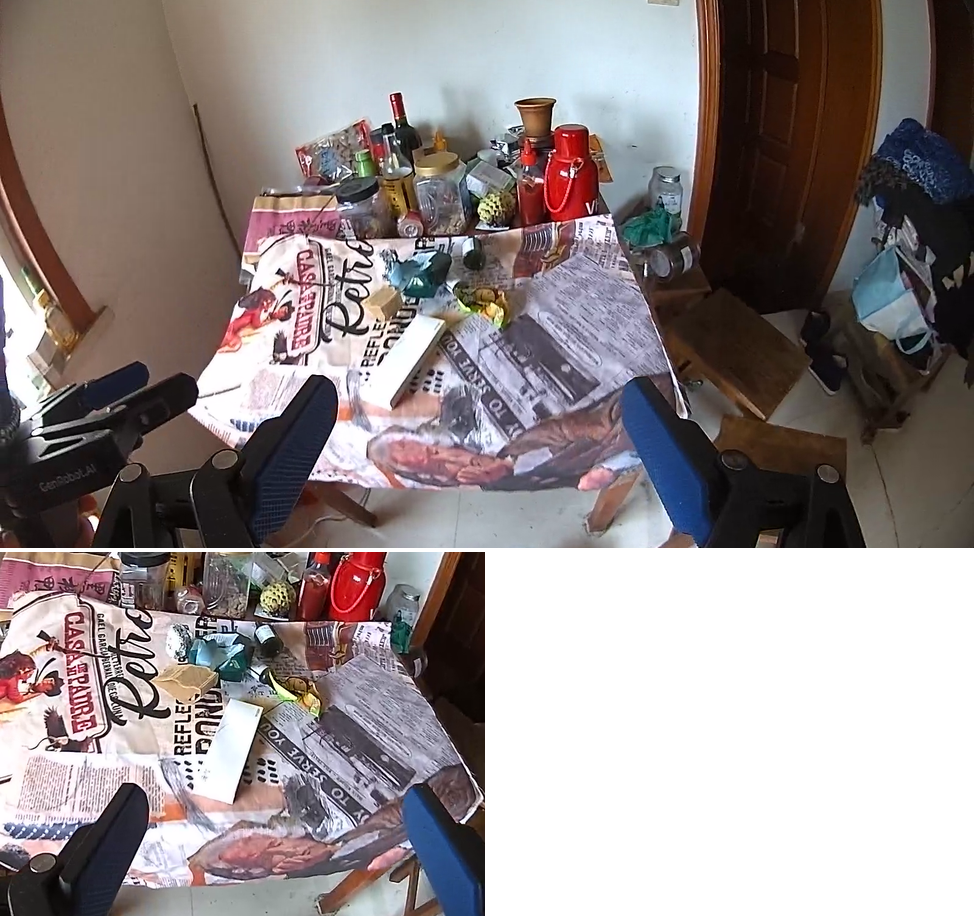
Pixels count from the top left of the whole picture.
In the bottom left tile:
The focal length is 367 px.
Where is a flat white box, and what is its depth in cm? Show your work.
Location: (230, 751)
Endpoints: (210, 744), (247, 756)
Span in pixels = sqrt((247 - 210)**2 + (756 - 744)**2) = 39 px
Physical span ~ 4.9 cm
Depth = focal length * physical span / span in pixels = 367 * 4.9 / 39 = 46.1 cm
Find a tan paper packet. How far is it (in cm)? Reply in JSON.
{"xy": [185, 681], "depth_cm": 49.7}
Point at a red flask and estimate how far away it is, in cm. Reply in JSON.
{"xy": [358, 578], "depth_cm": 68.4}
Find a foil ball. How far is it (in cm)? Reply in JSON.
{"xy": [178, 641], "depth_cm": 57.1}
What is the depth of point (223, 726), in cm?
48.4
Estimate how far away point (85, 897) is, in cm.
6.7
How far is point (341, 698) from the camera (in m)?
0.593
